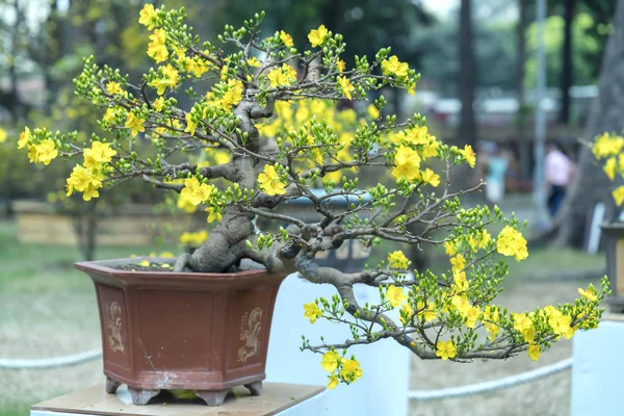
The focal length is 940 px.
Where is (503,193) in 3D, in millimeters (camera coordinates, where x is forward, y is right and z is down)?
(26797, 5443, -398)

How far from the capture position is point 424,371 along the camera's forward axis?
627cm

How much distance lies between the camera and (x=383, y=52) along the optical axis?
2383 mm

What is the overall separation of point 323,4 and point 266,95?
1857 centimetres

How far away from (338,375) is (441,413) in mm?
3030

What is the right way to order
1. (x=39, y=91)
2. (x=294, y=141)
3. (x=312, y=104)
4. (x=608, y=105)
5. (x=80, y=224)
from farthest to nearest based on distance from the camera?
(x=39, y=91), (x=608, y=105), (x=80, y=224), (x=312, y=104), (x=294, y=141)

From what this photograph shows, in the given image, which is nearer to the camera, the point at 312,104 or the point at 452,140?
the point at 312,104

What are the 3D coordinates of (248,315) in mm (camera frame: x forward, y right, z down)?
(2619, -177, 298)

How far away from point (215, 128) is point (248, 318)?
1.83 ft

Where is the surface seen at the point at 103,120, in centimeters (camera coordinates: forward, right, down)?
(246, -54, -23)

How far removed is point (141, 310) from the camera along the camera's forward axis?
2.50 m

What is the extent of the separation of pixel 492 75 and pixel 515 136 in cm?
1706

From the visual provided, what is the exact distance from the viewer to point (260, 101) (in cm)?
256

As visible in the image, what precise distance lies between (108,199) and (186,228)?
228 centimetres

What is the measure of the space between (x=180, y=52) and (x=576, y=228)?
37.6 feet

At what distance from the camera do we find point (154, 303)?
2.49 metres

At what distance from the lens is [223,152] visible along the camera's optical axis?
4.10m

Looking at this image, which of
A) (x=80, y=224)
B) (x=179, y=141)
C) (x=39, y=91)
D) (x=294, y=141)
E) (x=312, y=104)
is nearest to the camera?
(x=294, y=141)

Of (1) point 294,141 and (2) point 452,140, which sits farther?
(2) point 452,140

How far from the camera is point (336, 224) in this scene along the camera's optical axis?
2.53 metres

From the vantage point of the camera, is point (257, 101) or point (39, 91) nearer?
point (257, 101)

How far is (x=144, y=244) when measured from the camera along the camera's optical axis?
13430 mm

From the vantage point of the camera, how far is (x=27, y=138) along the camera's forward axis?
2.34 m
